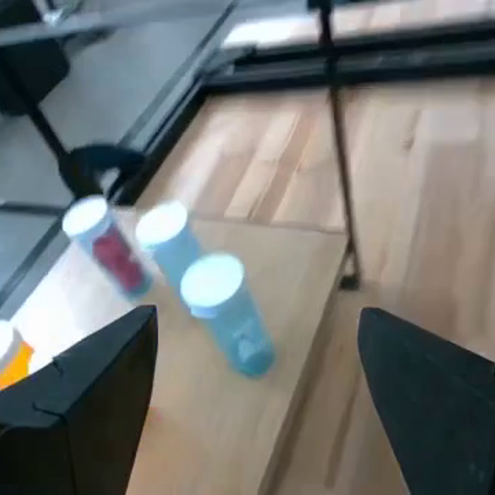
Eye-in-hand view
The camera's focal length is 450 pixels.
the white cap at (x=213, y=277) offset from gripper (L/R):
Left by 0.6 inches.
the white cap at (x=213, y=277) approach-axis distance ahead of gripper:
2.3 inches.
